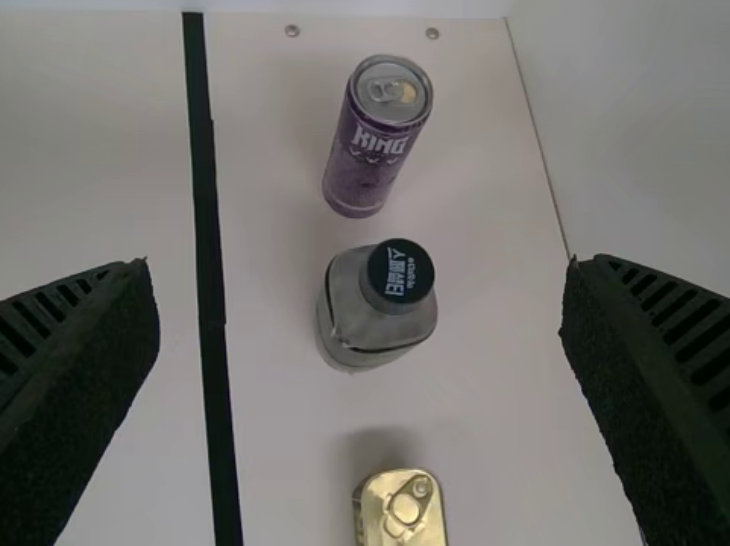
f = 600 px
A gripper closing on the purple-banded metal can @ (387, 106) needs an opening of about 5.3 centimeters.
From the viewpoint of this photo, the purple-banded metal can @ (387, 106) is 37.8 centimeters away.
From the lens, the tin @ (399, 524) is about 39.0 centimeters away.
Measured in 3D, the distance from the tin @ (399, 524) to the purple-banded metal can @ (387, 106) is 27.1 centimeters.
